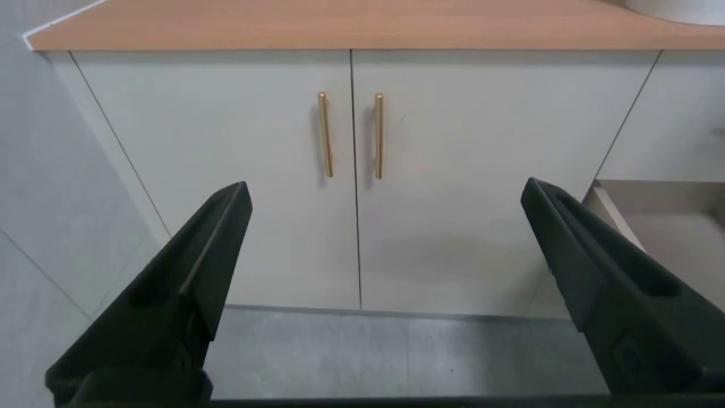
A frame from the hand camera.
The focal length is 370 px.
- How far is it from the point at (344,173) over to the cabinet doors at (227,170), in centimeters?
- I get 21.1 centimeters.
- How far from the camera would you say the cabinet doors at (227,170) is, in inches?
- It's 26.1 inches away.
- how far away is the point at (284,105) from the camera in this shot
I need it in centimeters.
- Looks like 56.6 centimeters.
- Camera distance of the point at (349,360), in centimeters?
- Close to 96.4 centimeters.
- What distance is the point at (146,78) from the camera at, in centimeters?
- I'd estimate 55.1 centimeters.
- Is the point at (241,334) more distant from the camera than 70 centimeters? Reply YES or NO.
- YES
